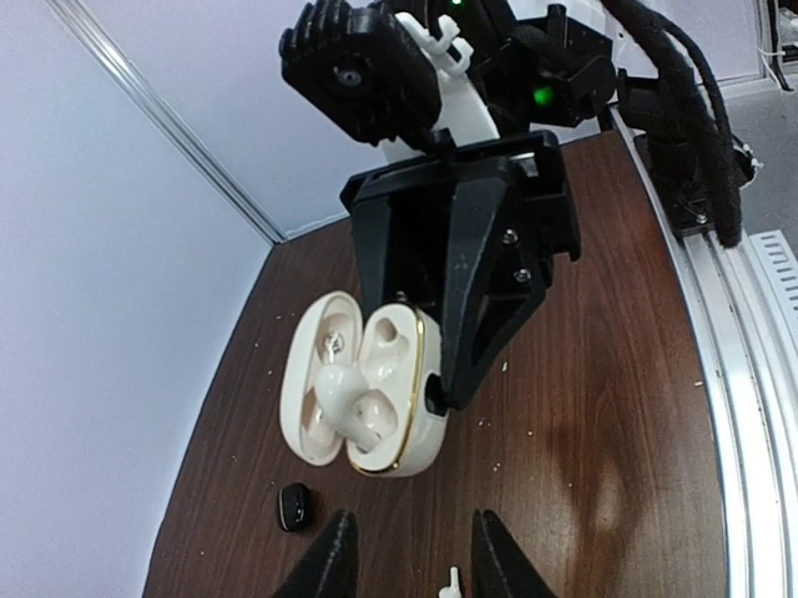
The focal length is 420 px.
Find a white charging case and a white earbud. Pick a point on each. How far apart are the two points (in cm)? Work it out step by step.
White charging case: pixel (397, 349), depth ≈ 12.8 cm
White earbud: pixel (342, 385), depth ≈ 11.1 cm
Offset across the image ≈ 1.7 cm
Depth offset = 12.8 - 11.1 = 1.7 cm
Total distance = √(offset across the image² + depth offset²) = √(1.7² + 1.7²) = 2.4 cm
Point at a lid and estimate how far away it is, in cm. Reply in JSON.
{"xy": [331, 327], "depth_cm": 12.9}
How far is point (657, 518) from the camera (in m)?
0.247
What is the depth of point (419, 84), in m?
0.116
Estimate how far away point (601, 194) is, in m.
0.468
